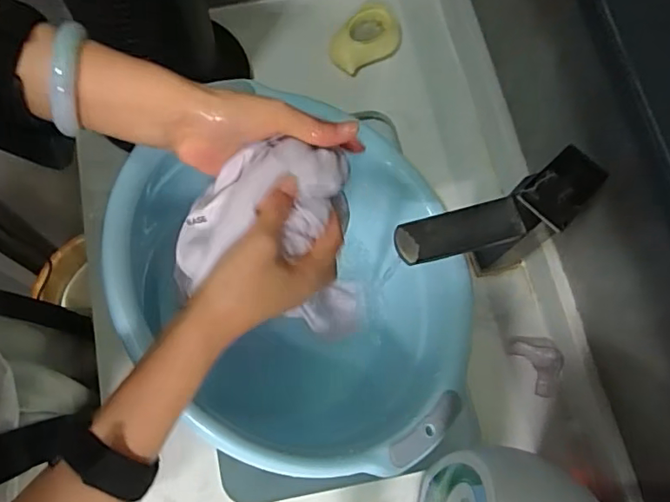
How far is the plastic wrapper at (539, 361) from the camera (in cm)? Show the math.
Endpoints: (510, 337), (551, 397)
True span ≈ 7.7 cm
Apparent span = √((551 − 510)² + (397 − 337)²) = 73 px
Focal length ≈ 520 px
Distance from the camera = focal length × true span ÷ apparent span = 520 × 7.7 ÷ 73 = 54.8 cm
